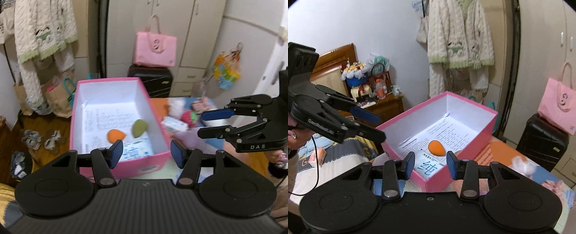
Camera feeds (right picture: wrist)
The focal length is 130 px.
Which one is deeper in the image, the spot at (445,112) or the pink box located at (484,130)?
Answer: The spot at (445,112).
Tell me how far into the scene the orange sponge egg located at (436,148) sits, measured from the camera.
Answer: ~37.1 cm.
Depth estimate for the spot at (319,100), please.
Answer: ~13.9 cm.
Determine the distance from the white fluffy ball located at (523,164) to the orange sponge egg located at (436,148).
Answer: ~24.4 cm.
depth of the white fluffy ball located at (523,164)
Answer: ~26.4 cm.
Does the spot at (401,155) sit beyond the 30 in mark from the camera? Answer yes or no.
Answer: No.
